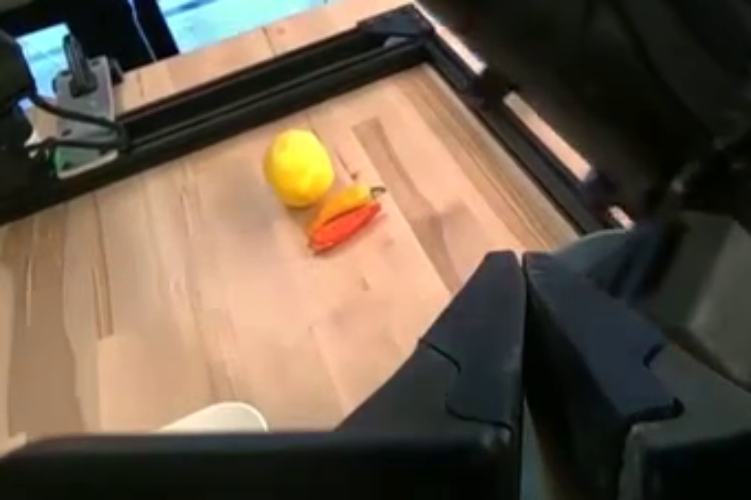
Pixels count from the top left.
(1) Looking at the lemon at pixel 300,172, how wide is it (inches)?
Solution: approx. 1.8 in
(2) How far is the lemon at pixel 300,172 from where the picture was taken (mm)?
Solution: approx. 524 mm
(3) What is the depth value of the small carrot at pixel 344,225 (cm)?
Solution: approx. 51.4 cm
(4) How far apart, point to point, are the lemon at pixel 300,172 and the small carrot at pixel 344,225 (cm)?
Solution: approx. 5.2 cm
